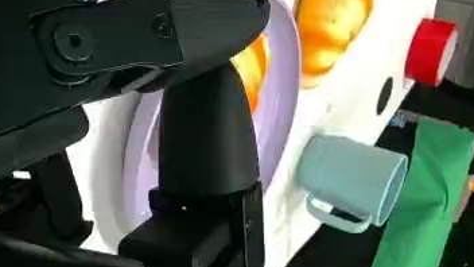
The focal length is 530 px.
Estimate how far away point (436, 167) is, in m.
1.087
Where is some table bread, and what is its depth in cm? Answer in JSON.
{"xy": [334, 6], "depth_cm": 41.5}
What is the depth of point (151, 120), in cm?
28.0
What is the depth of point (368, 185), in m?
0.521
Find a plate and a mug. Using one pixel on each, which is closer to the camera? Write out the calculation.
Plate: at (139, 140), depth ≈ 28.5 cm
Mug: at (354, 184), depth ≈ 52.6 cm
Depths: 28.5 < 52.6
Closer to the camera: plate
